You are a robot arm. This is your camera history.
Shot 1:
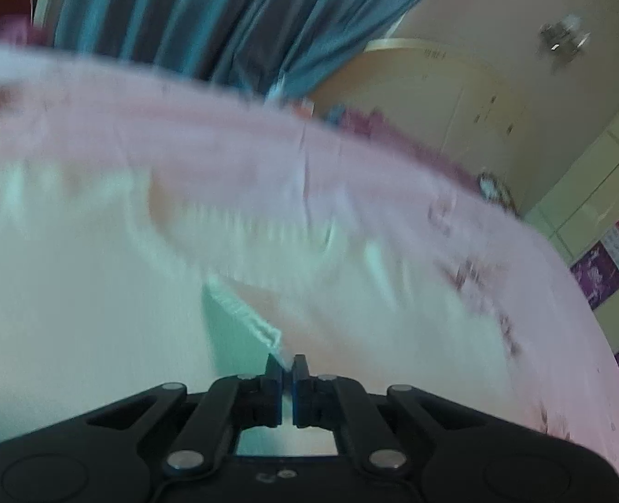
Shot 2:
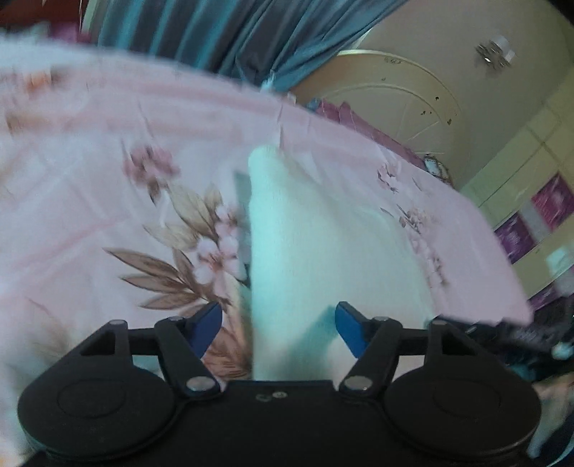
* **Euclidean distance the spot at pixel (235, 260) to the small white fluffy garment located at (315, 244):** 2.3 inches
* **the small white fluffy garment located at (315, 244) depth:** 7.3 inches
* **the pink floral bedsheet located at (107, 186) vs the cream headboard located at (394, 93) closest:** the pink floral bedsheet
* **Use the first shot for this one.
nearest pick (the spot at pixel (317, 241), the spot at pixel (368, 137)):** the spot at pixel (317, 241)
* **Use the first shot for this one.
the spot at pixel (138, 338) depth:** 5.9 inches
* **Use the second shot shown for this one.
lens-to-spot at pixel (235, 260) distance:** 7.6 inches
